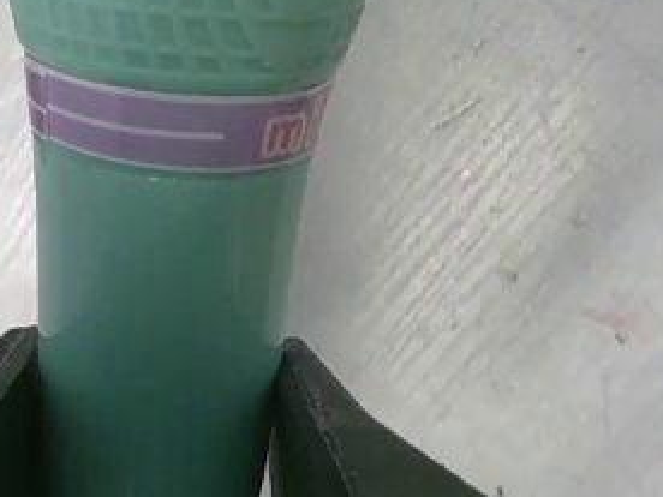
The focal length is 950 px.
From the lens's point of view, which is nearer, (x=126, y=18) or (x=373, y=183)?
(x=126, y=18)

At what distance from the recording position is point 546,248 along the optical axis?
19.5 cm

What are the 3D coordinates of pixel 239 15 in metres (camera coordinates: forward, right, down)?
(0.092, -0.009, -0.023)

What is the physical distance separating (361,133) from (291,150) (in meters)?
0.081

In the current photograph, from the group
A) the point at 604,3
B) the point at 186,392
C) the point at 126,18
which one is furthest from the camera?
the point at 604,3

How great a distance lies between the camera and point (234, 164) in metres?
0.102

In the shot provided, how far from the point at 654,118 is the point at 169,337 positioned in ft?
0.380

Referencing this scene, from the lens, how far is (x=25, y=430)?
0.391 ft

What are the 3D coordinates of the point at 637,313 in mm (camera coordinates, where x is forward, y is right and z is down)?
(200, 60, 13)

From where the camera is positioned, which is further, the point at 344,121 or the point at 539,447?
the point at 539,447

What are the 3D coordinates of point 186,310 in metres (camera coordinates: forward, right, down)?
(0.110, -0.017, 0.007)

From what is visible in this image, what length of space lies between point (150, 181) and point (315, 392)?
3.4 cm

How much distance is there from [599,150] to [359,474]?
116 mm

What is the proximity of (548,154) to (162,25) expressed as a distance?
0.375 feet

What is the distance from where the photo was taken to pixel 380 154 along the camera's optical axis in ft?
0.619

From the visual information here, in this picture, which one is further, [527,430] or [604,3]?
[527,430]

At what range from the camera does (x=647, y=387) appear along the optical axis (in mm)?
205

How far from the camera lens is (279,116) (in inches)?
4.05

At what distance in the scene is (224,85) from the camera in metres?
0.096

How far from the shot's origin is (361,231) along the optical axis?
0.193 meters

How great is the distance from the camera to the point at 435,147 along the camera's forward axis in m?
0.188

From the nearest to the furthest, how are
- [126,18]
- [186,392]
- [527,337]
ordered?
[126,18], [186,392], [527,337]

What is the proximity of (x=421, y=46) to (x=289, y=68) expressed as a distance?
8.8 centimetres
